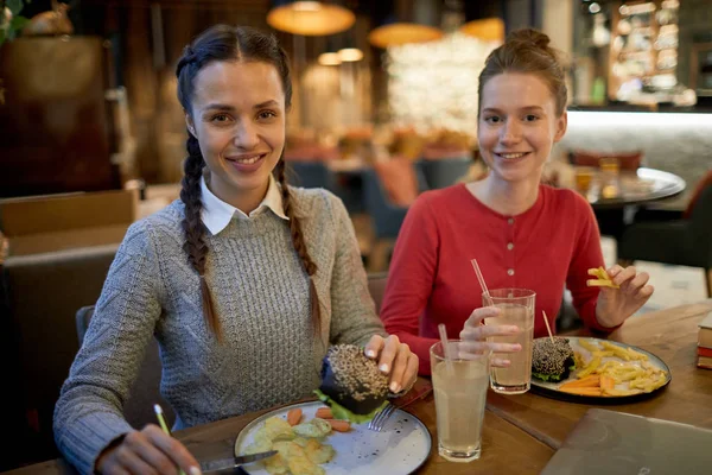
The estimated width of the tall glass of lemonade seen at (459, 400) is 7 centimetres.
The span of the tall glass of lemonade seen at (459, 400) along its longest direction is 16 centimetres.
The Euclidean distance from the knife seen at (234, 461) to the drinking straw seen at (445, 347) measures 32 centimetres.
